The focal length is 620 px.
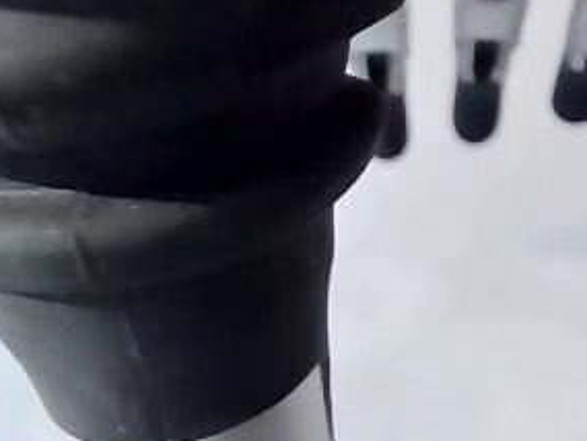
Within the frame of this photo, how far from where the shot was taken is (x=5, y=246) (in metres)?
0.07

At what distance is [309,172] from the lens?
7.1 centimetres

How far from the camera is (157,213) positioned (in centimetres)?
6.7

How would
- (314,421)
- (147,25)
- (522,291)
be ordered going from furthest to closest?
(522,291) → (314,421) → (147,25)

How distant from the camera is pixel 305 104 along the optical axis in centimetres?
6.7

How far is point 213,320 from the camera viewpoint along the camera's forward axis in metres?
0.08

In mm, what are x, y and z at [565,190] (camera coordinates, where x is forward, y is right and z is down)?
(300, 139, -15)

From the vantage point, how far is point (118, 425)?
0.278 ft

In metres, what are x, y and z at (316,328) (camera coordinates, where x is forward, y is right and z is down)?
(0.093, 0.004, 0.016)

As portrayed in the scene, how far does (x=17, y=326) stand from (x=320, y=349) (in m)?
0.04

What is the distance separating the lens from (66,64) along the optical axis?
55 millimetres

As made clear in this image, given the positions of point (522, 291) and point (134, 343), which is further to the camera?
point (522, 291)

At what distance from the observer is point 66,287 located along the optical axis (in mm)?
69

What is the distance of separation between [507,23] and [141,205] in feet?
0.42

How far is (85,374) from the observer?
3.14 inches

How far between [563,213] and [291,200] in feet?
0.86

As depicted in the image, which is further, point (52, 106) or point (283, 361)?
point (283, 361)

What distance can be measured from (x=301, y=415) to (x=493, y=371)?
21.3 centimetres

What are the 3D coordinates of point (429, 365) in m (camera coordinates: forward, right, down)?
(0.285, 0.063, 0.068)

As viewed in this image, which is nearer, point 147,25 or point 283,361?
point 147,25

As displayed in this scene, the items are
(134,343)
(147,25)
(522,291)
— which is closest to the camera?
(147,25)

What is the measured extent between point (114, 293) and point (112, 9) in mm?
30
